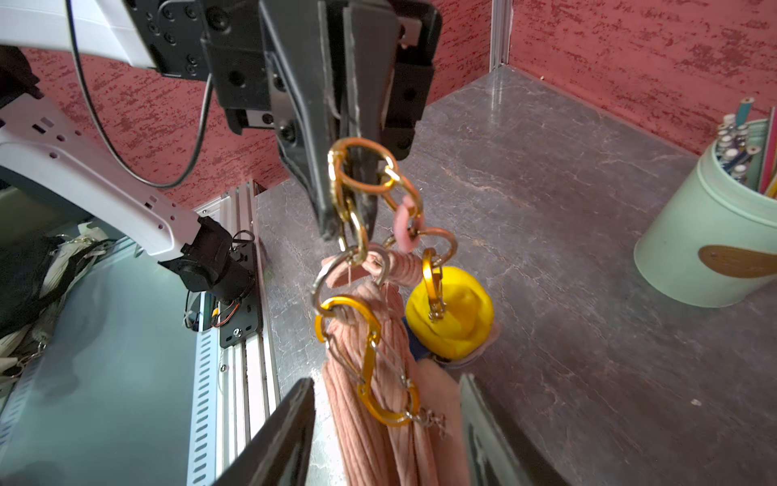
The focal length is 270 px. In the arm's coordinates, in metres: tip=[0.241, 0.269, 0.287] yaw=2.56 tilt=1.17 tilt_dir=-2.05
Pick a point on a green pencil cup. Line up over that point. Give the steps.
Green pencil cup: at (705, 236)
Going straight down, the gripper lands at: (444, 453)
Error right in the image ~ 0.275 m
Error up in the image ~ 0.147 m
Image right, in the arm's axes = (cos(yaw), sin(yaw)) = (cos(2.56), sin(2.56)) = (-0.836, 0.549)
Image up, in the arm's axes = (-sin(yaw), cos(yaw)) = (-0.549, -0.836)
Move = error right * image right + error up * image up = 0.275 * (-0.836, 0.549) + 0.147 * (-0.549, -0.836) = (-0.311, 0.028) m
New position = tip + move = (0.241, 0.269) + (-0.311, 0.028) = (-0.070, 0.297) m
Distance to move = sqrt((-0.311)**2 + 0.028**2) = 0.312 m
Lined up to begin with (within 0.02 m)? 0.312 >= 0.02, so no
